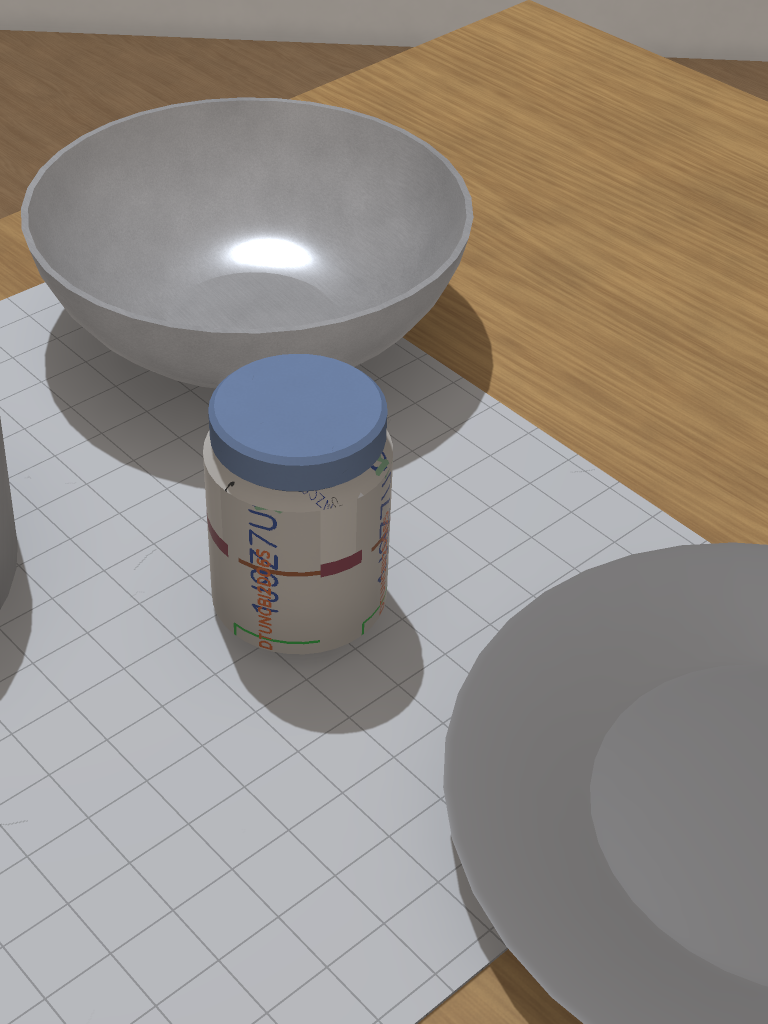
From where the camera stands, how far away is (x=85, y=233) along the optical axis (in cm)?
71.2

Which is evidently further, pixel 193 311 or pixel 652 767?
pixel 193 311

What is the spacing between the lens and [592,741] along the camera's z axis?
532mm

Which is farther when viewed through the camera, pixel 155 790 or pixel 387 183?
pixel 387 183

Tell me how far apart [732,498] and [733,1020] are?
0.249 meters

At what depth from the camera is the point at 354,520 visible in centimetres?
52.3

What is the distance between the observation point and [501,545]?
612 millimetres

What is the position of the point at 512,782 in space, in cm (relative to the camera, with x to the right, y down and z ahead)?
(4.2, 8.9, 50.9)

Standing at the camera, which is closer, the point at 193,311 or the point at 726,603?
the point at 726,603

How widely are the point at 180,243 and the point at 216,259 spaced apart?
1.9 cm

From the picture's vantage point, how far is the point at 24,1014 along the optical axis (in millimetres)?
455

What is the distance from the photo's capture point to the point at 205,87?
2.724 m

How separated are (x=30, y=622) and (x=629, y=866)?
0.773ft

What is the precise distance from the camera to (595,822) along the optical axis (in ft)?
1.667

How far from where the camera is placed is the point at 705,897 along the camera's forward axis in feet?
1.600

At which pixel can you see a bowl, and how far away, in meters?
(246, 233), 0.755 meters

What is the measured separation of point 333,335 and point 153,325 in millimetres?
71

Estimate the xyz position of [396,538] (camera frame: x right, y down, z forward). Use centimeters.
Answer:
(0.5, 1.1, 61.3)
